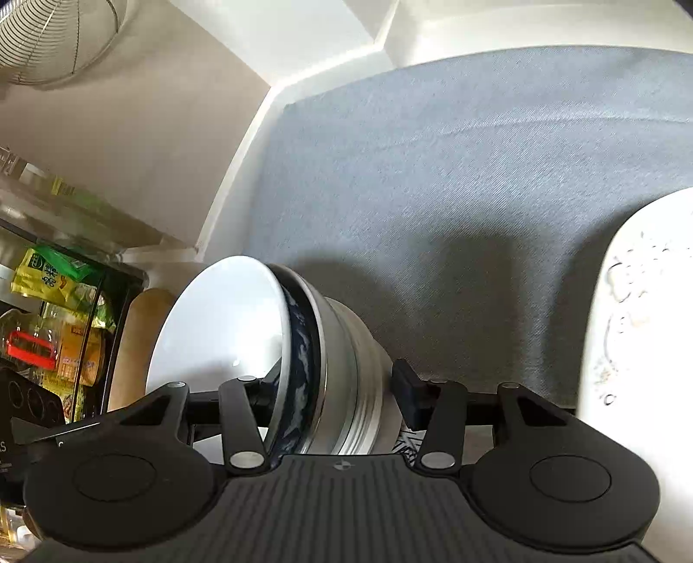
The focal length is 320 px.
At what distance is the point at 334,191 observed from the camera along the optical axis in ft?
0.971

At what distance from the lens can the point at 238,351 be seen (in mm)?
178

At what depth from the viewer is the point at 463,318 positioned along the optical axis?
188mm

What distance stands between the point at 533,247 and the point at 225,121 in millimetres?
367

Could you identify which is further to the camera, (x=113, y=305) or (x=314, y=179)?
(x=113, y=305)

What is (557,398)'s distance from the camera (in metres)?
0.139

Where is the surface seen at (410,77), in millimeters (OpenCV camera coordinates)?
(82, -236, 296)

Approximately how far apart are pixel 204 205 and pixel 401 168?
222 millimetres

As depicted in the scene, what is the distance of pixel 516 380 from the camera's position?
0.510ft

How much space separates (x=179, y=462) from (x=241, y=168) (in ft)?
1.206

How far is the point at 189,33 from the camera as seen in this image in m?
0.275

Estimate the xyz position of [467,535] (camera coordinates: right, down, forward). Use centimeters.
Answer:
(2.0, 3.8, 3.6)

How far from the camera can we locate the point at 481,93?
0.779 feet

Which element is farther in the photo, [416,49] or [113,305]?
[113,305]

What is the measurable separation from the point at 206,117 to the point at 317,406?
366mm

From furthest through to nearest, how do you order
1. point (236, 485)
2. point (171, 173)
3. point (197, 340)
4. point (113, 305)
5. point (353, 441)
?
point (113, 305), point (171, 173), point (197, 340), point (353, 441), point (236, 485)

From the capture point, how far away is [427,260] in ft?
0.714
